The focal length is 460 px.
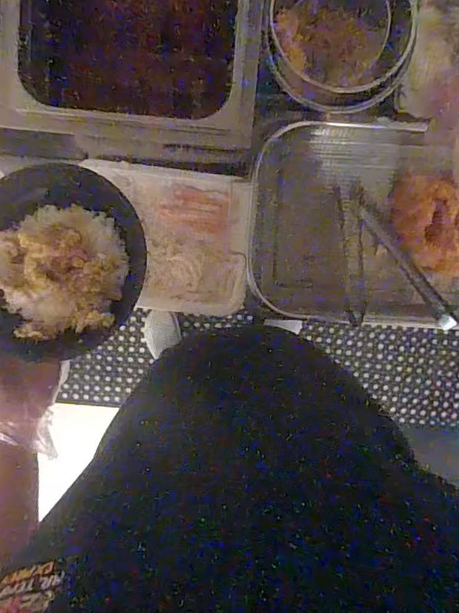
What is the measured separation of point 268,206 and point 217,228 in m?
0.086

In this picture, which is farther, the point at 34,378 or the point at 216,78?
the point at 216,78

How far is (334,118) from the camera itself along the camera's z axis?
0.668 meters

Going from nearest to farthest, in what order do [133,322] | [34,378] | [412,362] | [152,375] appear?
[34,378] < [133,322] < [152,375] < [412,362]

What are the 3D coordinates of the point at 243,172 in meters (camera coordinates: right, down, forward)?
(0.021, -0.197, 0.685)

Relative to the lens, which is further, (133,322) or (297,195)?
(297,195)

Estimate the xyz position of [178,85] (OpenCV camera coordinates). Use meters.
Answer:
(-0.074, -0.316, 0.672)

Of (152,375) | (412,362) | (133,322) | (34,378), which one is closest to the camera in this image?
(34,378)

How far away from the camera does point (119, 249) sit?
1.523ft

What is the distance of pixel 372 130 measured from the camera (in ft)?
2.273

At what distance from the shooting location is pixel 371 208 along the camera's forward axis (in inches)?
27.45

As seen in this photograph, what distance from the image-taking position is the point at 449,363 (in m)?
0.710

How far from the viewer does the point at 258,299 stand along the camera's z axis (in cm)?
70.5

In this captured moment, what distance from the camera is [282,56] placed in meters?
0.631

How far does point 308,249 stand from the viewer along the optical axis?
2.345 feet

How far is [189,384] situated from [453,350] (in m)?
0.405

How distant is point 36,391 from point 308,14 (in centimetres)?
56.2

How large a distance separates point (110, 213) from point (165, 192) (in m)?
0.252

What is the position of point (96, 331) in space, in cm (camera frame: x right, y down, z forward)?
(-13.1, 2.5, 46.0)

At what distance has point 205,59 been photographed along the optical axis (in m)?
0.659

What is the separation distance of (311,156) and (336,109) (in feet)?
0.251

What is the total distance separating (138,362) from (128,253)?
16.6cm

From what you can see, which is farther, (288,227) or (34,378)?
(288,227)
